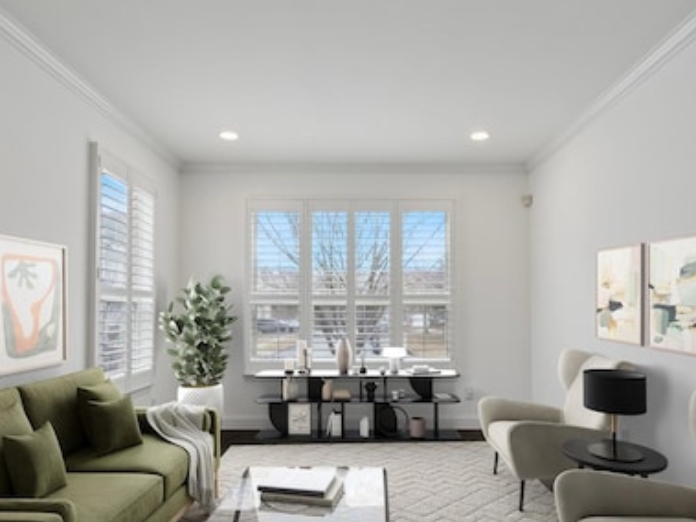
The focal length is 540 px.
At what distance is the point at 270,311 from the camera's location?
20.3ft

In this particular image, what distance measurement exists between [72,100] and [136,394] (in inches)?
102

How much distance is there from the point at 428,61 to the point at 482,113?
1126 mm

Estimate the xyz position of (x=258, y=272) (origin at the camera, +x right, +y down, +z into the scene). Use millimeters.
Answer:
(-1017, 147, 6208)

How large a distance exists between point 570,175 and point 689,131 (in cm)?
184

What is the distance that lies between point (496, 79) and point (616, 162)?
1151mm

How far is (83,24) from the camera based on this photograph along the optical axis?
331 centimetres

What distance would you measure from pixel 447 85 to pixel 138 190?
9.64 feet

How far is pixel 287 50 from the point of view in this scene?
11.7 feet

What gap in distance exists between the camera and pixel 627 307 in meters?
3.93

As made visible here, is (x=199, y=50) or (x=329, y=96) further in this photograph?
(x=329, y=96)

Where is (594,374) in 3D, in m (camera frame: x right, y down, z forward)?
(1.49, 0.69, 3.21)

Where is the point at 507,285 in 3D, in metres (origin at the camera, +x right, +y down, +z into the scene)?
(1.84, 0.29, 6.19)

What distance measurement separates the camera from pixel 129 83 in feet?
13.6

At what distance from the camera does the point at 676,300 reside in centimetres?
332

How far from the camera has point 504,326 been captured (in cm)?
614

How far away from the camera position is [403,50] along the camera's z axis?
3.55 m

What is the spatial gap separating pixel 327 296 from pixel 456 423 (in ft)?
6.71

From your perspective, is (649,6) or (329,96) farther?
(329,96)

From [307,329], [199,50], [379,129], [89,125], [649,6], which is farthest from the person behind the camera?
[307,329]

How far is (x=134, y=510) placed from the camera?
263cm

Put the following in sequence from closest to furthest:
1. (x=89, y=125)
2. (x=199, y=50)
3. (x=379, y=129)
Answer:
1. (x=199, y=50)
2. (x=89, y=125)
3. (x=379, y=129)

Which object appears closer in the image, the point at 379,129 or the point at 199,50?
the point at 199,50
